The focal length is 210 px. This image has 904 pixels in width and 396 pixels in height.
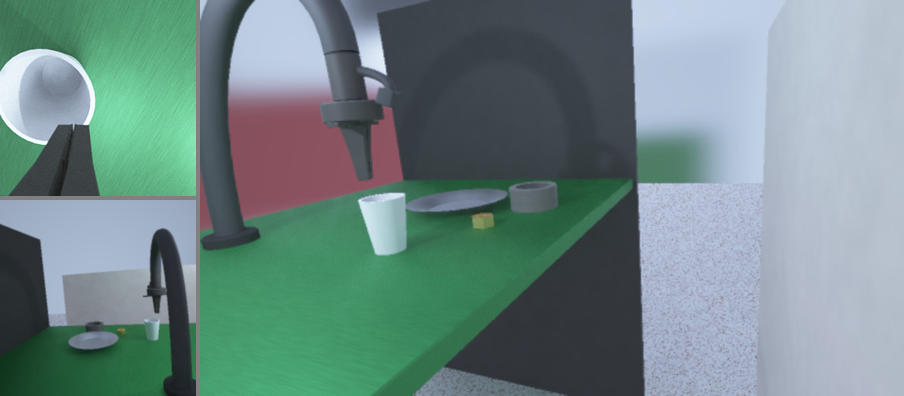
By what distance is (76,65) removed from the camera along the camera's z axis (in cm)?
13.7

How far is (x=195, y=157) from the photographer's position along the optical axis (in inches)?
10.32

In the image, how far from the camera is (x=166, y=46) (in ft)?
0.730

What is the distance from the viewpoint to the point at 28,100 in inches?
7.20

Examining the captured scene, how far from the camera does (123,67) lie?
227mm

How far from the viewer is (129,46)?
0.222m

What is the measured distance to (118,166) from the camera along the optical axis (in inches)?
10.39

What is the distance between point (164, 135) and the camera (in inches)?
9.92
